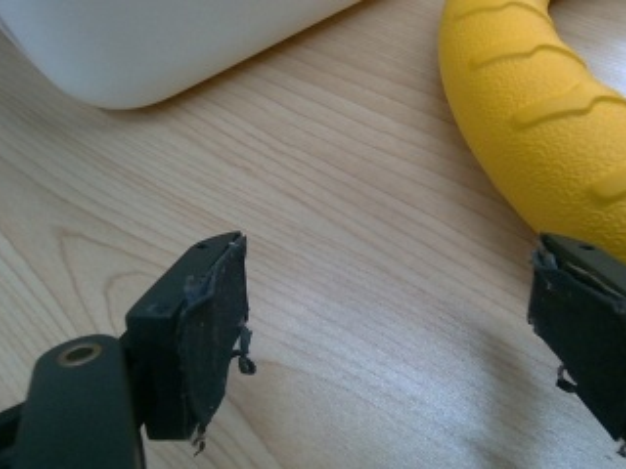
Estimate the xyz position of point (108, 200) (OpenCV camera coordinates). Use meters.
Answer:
(-0.072, -0.012, 0.157)

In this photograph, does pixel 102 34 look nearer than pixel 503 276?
No

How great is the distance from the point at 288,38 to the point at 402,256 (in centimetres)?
13.5

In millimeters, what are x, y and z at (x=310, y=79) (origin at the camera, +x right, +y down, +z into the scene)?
(-1, -69, 189)

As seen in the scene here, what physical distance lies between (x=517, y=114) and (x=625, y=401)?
0.08 meters

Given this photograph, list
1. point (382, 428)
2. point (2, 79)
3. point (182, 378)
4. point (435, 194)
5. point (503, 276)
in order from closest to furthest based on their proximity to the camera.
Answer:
1. point (182, 378)
2. point (382, 428)
3. point (503, 276)
4. point (435, 194)
5. point (2, 79)

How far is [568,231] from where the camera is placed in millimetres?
105

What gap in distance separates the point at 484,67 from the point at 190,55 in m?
0.11

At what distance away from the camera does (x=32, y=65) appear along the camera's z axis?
0.21 m

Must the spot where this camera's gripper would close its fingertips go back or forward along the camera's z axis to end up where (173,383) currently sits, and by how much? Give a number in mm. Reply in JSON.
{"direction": "back", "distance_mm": 44}

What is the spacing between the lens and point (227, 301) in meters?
0.09

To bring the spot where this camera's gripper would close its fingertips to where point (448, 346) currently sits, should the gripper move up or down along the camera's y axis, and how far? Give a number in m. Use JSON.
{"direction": "down", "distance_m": 0.024}

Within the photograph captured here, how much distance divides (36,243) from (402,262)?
120 mm

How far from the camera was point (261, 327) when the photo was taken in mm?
123

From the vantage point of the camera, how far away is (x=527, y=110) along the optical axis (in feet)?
0.37

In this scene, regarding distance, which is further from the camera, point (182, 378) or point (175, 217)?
point (175, 217)

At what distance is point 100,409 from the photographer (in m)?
0.05

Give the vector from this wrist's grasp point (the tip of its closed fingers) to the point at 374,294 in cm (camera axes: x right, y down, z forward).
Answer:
(-0.1, 1.1, 1.4)

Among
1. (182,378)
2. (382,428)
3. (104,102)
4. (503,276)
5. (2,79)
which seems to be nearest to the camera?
(182,378)

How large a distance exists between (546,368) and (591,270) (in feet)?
0.16

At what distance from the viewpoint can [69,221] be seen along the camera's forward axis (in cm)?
15.3

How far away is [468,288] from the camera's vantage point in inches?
4.86

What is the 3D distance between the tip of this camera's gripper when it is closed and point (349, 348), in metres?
0.03

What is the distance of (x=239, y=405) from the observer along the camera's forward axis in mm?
112

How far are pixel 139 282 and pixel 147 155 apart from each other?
0.06 metres

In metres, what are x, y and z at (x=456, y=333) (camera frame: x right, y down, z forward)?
(0.040, 0.028, 0.116)

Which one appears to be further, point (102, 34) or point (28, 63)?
point (28, 63)
